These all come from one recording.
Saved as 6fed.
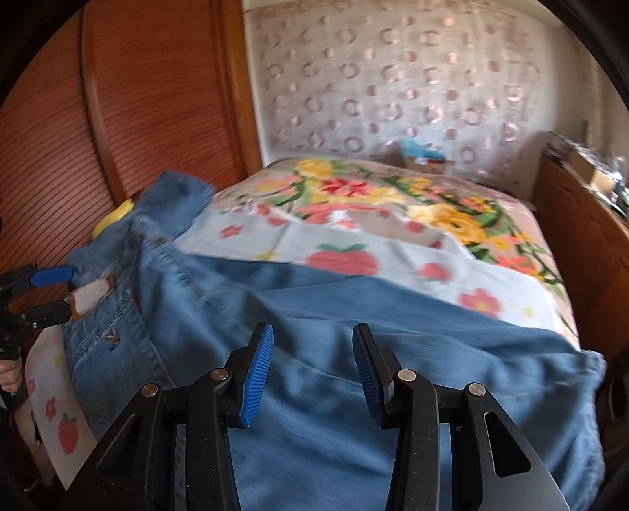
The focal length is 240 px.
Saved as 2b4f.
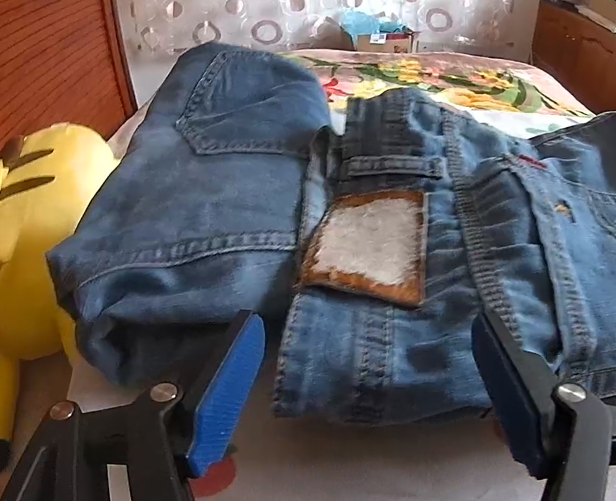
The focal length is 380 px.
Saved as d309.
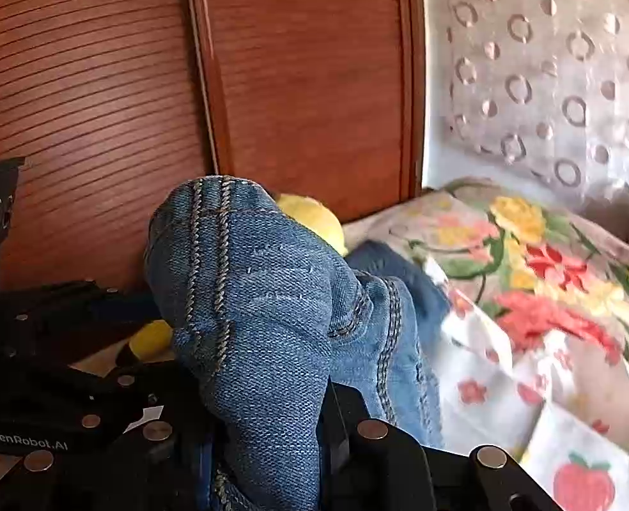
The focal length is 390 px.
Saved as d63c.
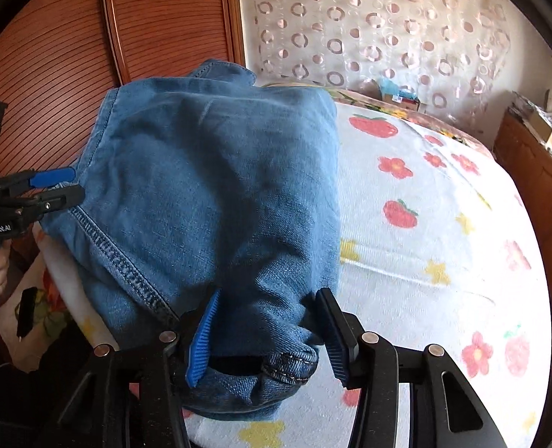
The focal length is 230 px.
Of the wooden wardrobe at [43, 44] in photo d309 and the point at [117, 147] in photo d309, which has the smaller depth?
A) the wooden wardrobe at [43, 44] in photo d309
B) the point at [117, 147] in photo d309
A
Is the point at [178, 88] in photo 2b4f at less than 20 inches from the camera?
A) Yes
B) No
A
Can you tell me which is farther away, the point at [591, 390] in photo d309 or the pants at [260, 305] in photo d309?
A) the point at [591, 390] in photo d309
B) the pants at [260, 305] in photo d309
A
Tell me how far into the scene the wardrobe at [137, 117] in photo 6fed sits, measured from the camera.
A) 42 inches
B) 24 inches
B
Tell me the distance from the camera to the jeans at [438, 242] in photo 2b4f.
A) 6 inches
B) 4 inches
A
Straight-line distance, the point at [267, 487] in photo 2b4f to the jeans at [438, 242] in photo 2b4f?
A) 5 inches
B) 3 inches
A
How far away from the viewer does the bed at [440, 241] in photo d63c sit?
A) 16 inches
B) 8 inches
B
